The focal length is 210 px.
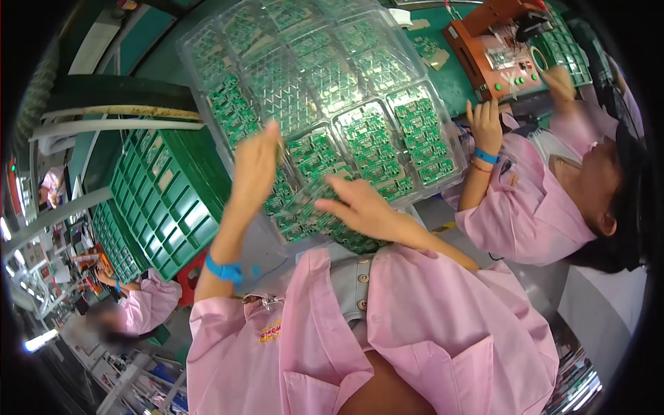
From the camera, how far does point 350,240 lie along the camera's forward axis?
317 mm

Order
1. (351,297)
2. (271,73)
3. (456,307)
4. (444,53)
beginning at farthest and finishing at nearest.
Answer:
(444,53), (271,73), (351,297), (456,307)

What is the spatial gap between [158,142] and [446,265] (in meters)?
0.616

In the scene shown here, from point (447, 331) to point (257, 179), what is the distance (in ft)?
0.795

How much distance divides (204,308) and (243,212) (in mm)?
162

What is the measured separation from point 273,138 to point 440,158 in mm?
289

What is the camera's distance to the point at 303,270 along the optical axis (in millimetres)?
267

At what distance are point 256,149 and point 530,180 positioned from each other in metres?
0.500

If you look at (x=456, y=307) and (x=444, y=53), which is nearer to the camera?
(x=456, y=307)

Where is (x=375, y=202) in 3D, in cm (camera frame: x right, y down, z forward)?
(5.7, -1.5, 24.9)

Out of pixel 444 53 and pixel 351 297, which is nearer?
pixel 351 297

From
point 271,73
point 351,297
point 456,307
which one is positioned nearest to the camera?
point 456,307

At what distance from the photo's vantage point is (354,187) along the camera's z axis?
24.8 centimetres

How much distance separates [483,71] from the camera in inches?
12.23

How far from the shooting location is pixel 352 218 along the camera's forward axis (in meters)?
0.250

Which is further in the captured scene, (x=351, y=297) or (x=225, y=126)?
(x=225, y=126)

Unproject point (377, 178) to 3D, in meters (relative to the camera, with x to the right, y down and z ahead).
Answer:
(0.086, -0.064, 0.359)

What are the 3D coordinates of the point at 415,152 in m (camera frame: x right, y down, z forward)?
(0.153, -0.110, 0.341)

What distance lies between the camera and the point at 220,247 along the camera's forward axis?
9.59 inches

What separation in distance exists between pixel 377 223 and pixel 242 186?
16.0 cm

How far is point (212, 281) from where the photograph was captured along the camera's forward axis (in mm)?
258

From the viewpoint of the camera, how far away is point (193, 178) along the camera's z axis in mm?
400

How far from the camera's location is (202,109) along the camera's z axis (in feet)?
1.054
